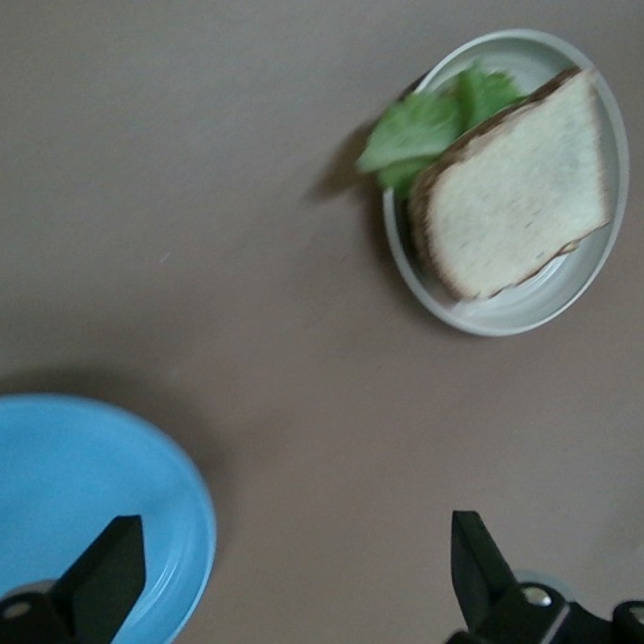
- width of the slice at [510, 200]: 13.6 cm
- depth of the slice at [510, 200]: 32.1 cm
